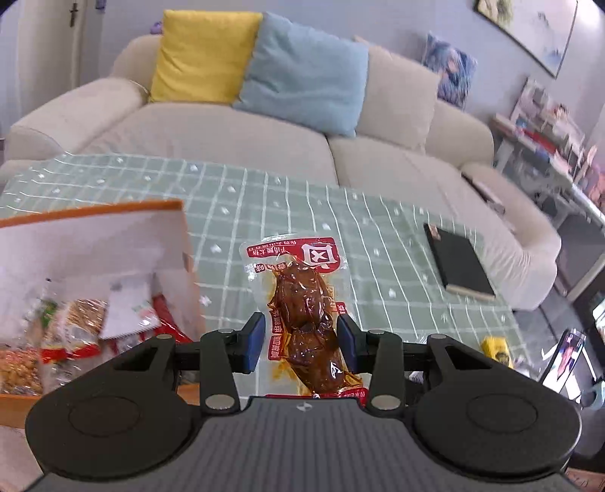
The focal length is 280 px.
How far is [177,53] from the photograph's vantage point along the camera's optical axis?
0.774 m

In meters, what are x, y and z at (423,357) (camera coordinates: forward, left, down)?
(0.089, -0.042, 0.037)

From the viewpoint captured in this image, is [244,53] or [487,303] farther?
[244,53]

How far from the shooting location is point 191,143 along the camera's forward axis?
0.633m

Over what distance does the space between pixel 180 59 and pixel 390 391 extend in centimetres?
114.2

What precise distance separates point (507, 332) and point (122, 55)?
5.303 feet

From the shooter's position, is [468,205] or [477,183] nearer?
[468,205]

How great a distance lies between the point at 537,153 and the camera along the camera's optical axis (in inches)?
37.87

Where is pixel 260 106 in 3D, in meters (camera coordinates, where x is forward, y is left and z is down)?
(0.868, 0.149, -0.502)

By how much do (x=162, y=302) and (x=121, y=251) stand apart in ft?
0.283

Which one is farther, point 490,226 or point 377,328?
point 490,226

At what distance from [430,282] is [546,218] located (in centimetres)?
97.0

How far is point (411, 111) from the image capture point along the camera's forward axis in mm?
1001

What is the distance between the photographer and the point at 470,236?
0.711m

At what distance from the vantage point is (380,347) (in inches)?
3.55

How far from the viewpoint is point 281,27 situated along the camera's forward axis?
2.497 feet

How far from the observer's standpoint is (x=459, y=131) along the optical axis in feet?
3.795

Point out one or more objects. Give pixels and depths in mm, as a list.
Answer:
- yellow cushion (203, 56): 798 mm
- blue cushion (303, 72): 831 mm
